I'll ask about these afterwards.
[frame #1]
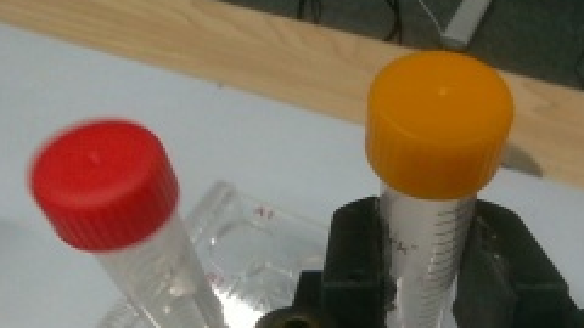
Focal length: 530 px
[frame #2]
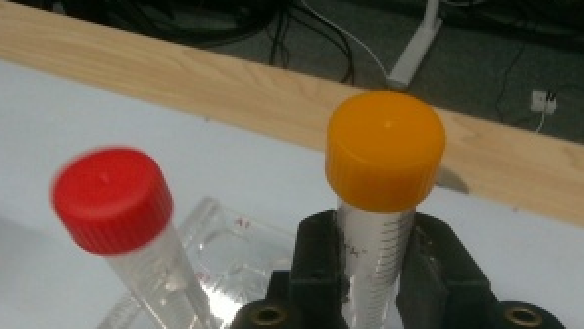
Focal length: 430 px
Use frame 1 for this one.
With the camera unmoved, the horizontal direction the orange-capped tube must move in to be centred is left.
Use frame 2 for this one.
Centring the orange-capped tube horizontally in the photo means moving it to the left.
